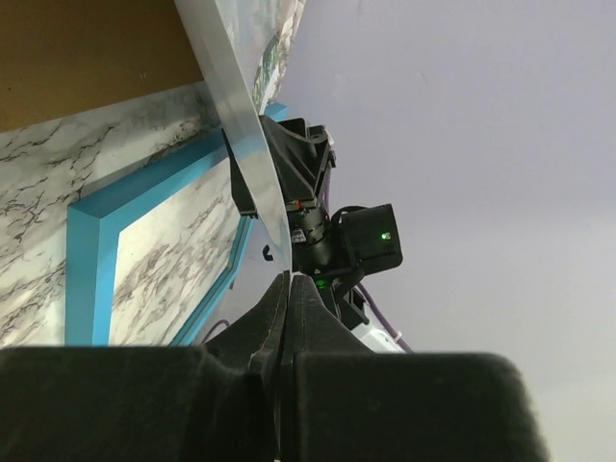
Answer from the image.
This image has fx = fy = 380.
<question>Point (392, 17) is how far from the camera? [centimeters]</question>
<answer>53.7 cm.</answer>
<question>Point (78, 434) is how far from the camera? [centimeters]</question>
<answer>2.9 cm.</answer>
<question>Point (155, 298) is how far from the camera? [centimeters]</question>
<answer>40.4 cm.</answer>
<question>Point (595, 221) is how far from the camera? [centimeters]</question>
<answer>60.8 cm.</answer>
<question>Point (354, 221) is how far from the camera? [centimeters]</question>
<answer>40.9 cm.</answer>
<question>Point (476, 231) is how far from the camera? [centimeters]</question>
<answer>65.5 cm.</answer>
